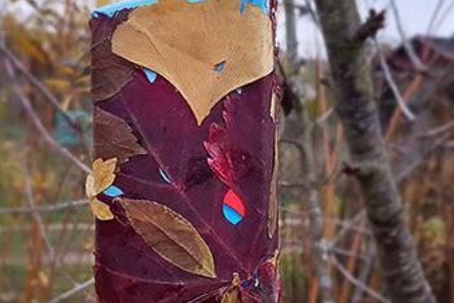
The milk carton bird feeder at (182, 219): less than 70 cm from camera?
Answer: yes
The brown leaf at (200, 44): less than 100 cm from camera?
Answer: yes
The surface at (101, 58): less than 80 cm from camera?
Answer: yes
The surface at (208, 288): less than 76 cm from camera?
Answer: yes
The surface at (106, 189): less than 30 cm from camera?
Answer: no
The surface at (335, 20): less than 29 cm from camera?
Answer: no
